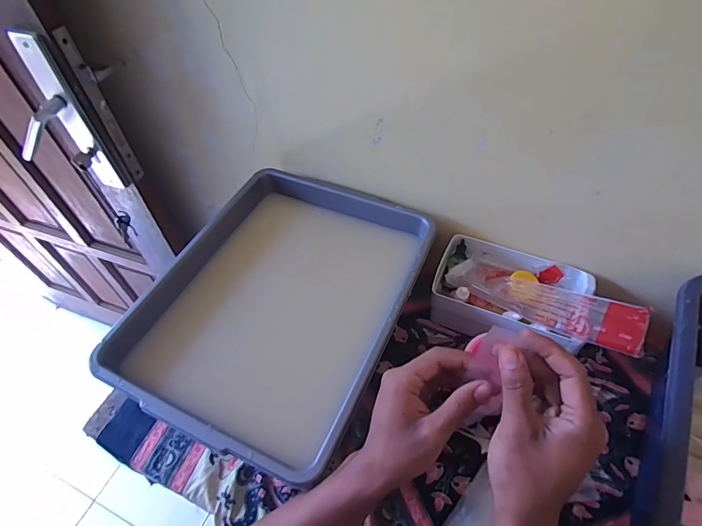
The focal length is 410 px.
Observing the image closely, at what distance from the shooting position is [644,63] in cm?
36.5

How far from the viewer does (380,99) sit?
19.85 inches

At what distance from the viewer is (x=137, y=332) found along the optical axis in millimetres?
501

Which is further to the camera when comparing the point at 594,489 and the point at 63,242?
the point at 63,242

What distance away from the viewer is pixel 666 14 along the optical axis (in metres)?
0.33

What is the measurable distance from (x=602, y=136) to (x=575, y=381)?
269 millimetres

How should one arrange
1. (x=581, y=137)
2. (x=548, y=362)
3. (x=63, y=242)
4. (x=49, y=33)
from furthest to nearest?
(x=63, y=242) > (x=49, y=33) > (x=581, y=137) > (x=548, y=362)

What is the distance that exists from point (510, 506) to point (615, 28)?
402mm

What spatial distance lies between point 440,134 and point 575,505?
0.46 metres

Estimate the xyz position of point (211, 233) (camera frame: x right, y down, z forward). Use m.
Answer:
(-0.200, -0.042, 0.587)

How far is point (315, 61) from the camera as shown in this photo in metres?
0.50

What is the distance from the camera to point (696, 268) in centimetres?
46.9

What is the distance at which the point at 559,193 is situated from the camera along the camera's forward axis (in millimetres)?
487

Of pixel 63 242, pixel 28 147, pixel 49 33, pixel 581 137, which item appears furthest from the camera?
pixel 63 242

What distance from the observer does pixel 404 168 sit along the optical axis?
562 millimetres

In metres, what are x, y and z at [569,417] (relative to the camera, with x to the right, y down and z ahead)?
(0.162, 0.115, 0.304)

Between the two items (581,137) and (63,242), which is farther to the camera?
(63,242)

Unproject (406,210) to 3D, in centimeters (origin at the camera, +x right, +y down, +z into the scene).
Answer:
(8.0, -7.6, 59.1)

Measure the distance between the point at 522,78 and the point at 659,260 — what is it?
269 mm

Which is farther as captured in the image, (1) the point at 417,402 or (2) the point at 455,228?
(2) the point at 455,228

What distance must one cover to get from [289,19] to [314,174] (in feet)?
0.71

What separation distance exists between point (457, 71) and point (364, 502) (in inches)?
17.15

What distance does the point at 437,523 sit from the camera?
45.8 cm
